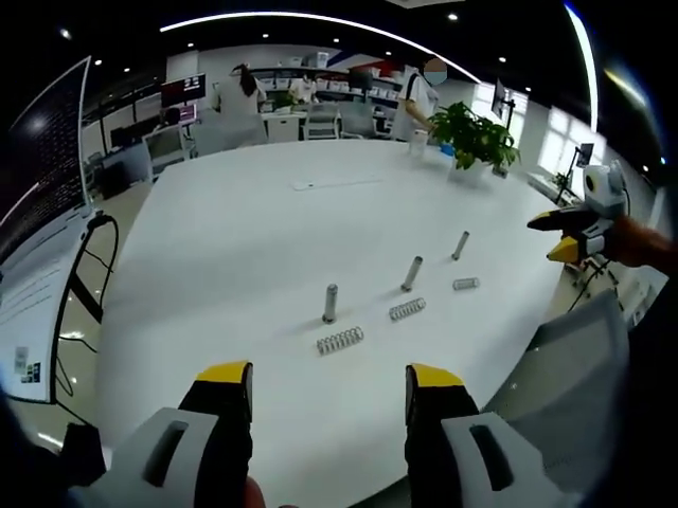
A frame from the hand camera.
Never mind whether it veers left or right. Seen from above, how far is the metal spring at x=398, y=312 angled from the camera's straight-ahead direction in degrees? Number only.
62
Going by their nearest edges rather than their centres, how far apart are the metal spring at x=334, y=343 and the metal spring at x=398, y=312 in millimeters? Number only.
46
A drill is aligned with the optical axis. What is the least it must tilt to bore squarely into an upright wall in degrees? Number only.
39
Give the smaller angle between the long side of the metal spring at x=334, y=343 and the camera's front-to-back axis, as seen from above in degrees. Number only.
58
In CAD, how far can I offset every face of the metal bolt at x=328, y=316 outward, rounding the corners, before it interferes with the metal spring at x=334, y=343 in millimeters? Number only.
18
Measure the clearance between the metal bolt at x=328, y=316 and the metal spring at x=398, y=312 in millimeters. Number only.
70
